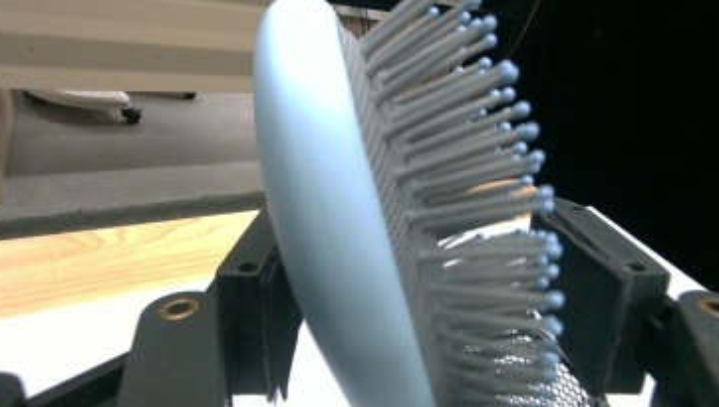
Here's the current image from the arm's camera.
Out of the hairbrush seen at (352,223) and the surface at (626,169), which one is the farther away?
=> It's the surface at (626,169).
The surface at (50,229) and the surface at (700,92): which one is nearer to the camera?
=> Closer: the surface at (700,92)
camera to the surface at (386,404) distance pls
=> Depth: 6.5 cm.
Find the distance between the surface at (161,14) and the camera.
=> About 110.7 cm from the camera.
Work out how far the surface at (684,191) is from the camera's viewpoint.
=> Around 103.7 cm.
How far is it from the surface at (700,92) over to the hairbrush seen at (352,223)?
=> They're about 124.8 cm apart.
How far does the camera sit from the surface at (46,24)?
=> Roughly 102.4 cm from the viewpoint.
